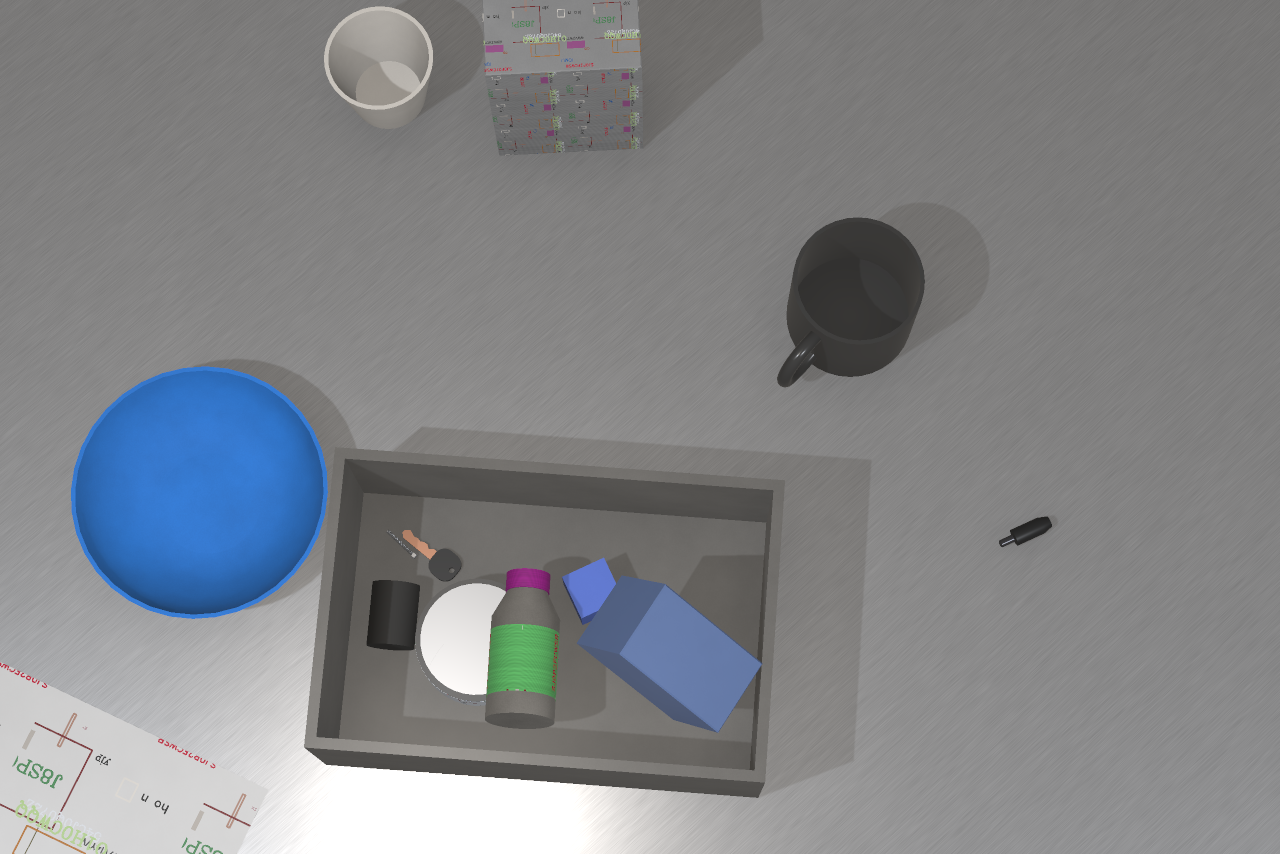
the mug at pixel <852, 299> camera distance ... 1.9 meters
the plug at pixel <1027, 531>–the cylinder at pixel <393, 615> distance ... 0.4 meters
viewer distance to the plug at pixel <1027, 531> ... 1.9 meters
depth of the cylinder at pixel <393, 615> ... 1.8 meters
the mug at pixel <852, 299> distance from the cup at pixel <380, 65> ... 0.4 meters
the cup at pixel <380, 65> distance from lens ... 2.0 meters
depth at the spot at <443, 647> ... 1.8 meters
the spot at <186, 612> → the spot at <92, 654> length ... 0.1 meters
